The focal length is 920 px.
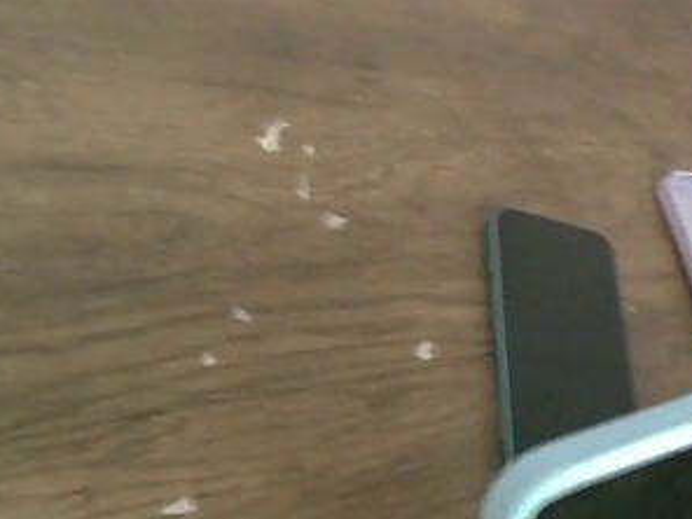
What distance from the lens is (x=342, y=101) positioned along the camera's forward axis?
1.413 feet

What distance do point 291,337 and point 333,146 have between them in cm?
9.9

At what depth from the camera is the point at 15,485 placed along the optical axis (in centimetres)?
29.5

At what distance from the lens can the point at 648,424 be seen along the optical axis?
152 mm

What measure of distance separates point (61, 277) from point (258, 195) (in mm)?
86

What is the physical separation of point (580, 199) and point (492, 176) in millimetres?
56

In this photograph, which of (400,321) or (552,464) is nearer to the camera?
(552,464)

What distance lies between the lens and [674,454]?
0.149 m

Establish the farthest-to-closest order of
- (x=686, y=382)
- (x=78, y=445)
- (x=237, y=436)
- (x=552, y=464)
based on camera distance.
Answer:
(x=686, y=382) > (x=237, y=436) > (x=78, y=445) > (x=552, y=464)

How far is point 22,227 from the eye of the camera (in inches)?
13.24

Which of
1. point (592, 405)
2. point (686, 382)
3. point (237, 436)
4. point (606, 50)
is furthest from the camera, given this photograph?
point (606, 50)

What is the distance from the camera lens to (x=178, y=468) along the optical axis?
0.316m

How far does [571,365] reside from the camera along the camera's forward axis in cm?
39.8

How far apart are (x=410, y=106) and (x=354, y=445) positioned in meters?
0.179

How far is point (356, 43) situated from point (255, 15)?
0.167 ft

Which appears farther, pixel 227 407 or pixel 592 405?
pixel 592 405

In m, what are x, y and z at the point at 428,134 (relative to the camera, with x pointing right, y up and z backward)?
(0.041, 0.061, -0.444)

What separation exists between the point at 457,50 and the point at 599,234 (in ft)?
0.413

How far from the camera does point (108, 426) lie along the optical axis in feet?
1.029

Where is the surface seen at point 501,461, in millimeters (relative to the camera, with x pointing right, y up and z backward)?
(63, -82, -368)

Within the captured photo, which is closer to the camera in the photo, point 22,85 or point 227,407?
point 227,407

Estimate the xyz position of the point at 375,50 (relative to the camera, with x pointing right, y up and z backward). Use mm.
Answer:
(15, 104, -457)

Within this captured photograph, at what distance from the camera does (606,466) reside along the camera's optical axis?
147 mm
